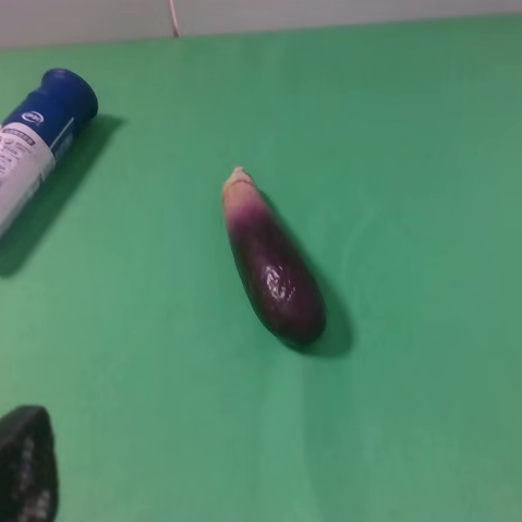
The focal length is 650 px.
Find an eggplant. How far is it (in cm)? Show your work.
Location: (272, 261)
Edges: (240, 275), (293, 244)
Size in pixels = sqrt((293 - 240)^2 + (275 - 244)^2) = 61 px
Real size ≈ 4.0 cm
Depth = focal length * real size / size in pixels = 650 * 4.0 / 61 = 42.6 cm
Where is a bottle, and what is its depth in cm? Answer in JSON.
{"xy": [9, 164], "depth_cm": 46.0}
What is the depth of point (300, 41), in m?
0.628
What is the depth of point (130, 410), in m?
0.382
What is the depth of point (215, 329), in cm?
41.7
